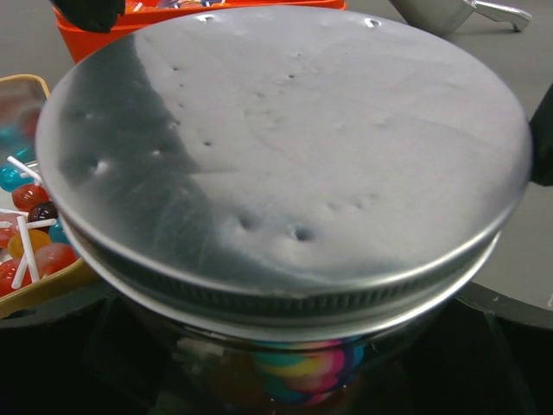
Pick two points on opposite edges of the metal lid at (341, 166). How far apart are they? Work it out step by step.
Physical size: about 7.4 cm
Opposite edges: (41, 166), (529, 166)
Size in the image = 529 - 41 = 488 px
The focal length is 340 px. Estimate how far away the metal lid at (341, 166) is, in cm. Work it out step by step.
Depth = focal length * physical size / size in the image = 340 * 7.4 / 488 = 5.2 cm
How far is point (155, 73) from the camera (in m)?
0.062
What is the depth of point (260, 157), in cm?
4.9
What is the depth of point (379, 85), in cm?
6.1
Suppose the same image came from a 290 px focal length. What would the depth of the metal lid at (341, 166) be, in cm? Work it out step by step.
Depth = focal length * physical size / size in the image = 290 * 7.4 / 488 = 4.4 cm
